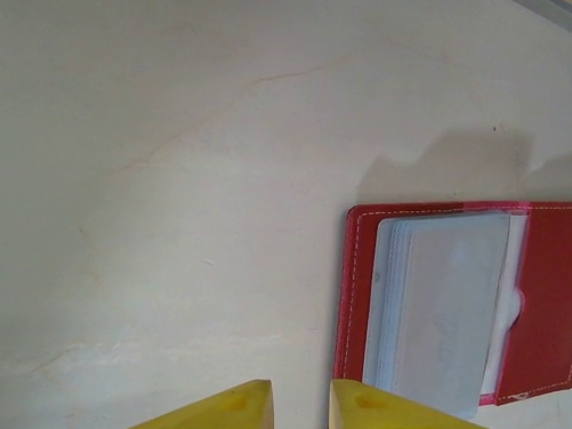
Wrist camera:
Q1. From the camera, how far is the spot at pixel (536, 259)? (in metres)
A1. Approximately 0.208 m.

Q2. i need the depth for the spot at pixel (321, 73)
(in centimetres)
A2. Approximately 14.5 cm.

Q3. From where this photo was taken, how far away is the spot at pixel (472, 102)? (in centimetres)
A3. Approximately 17.8 cm.

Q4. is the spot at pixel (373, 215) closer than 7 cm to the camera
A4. No.

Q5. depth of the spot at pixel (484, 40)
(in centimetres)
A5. Approximately 17.5 cm.

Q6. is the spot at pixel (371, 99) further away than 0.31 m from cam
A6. No.

